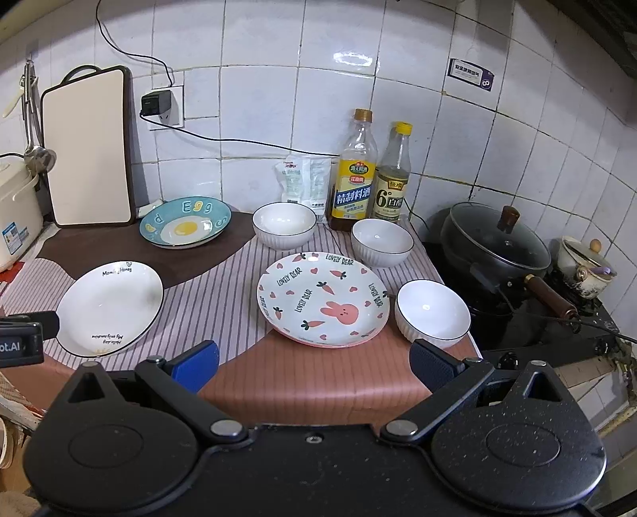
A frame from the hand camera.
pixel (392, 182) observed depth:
576 mm
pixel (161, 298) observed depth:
401 mm
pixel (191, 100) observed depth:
491 mm
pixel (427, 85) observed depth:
494 mm
